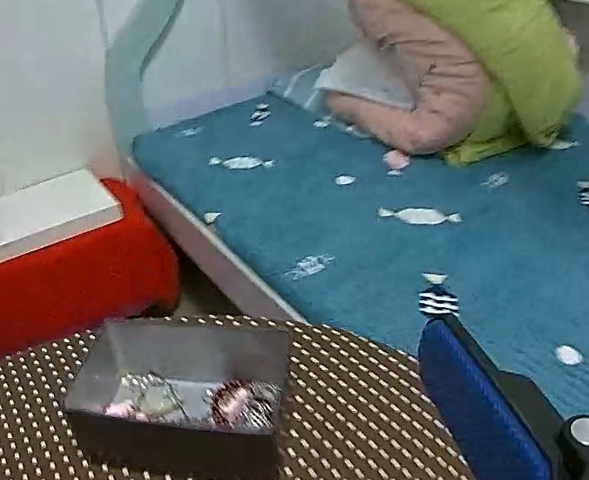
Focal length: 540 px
<question>depth of pixel 310,176</question>
<answer>4.4 feet</answer>
<question>Pixel 310,176 and pixel 258,291: distance?</question>
<answer>1.3 feet</answer>
<question>Tell me how far into the scene pixel 25,295 sits, measured from the camera.</question>
<answer>4.0 feet</answer>
<question>If you measured straight from pixel 172,212 to pixel 50,334 with a ruler, what would you get?</question>
<answer>1.5 feet</answer>
<question>How do pixel 408,434 and pixel 172,212 compare, which is closer to the camera?</question>
<answer>pixel 408,434</answer>
<question>i need the depth for pixel 26,103</question>
<answer>4.5 feet</answer>
